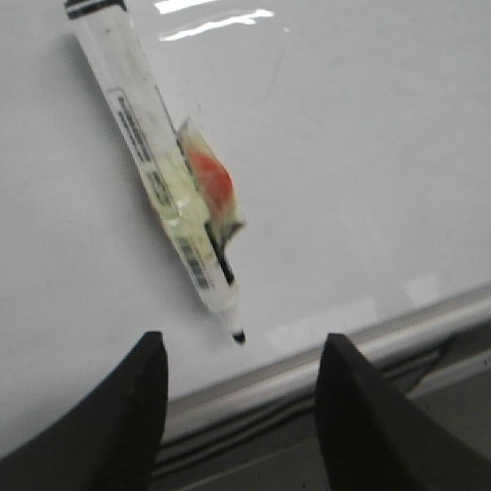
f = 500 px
Compared with the jaws, the marker located at (157, 169) is off to the left.
Relative to the camera, the marker located at (157, 169) sits at a depth of 154 mm.
In the gripper frame, the vertical correction needed to align with the marker located at (157, 169) is 34 mm up.
